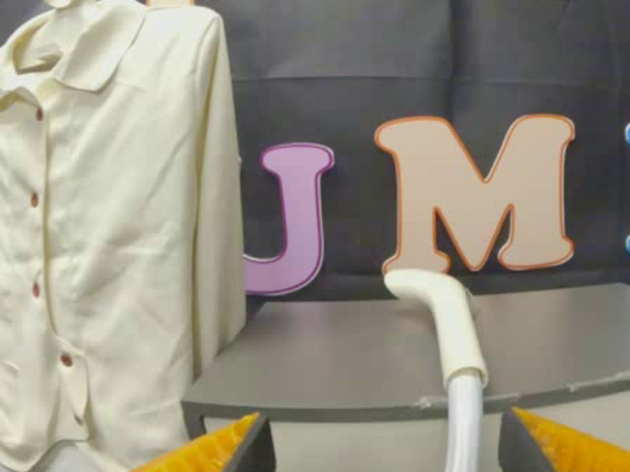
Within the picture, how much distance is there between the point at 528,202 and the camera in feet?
2.227

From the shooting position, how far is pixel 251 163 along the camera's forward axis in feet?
2.454

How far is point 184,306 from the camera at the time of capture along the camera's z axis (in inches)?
15.60

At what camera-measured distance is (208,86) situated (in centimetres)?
41.9

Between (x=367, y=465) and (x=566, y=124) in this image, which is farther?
(x=566, y=124)

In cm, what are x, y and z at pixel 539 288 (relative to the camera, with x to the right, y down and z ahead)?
(37.4, 10.6, 69.4)

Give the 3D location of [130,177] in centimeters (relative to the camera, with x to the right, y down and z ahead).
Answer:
(-17.2, -5.9, 38.9)

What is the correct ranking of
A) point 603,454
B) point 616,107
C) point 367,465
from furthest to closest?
point 616,107, point 367,465, point 603,454

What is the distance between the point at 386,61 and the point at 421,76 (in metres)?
0.066

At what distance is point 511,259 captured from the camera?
2.273ft

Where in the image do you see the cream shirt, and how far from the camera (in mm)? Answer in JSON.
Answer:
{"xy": [87, 224], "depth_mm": 388}

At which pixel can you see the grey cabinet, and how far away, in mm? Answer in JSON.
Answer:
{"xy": [609, 329], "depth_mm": 391}

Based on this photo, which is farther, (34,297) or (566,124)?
(566,124)

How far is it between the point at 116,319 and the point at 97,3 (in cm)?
38.7

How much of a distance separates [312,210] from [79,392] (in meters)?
0.486

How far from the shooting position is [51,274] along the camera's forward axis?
15.45 inches

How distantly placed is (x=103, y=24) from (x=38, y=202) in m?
0.216

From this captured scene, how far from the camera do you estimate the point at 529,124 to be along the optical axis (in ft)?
2.182

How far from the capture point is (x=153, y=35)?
0.390 metres
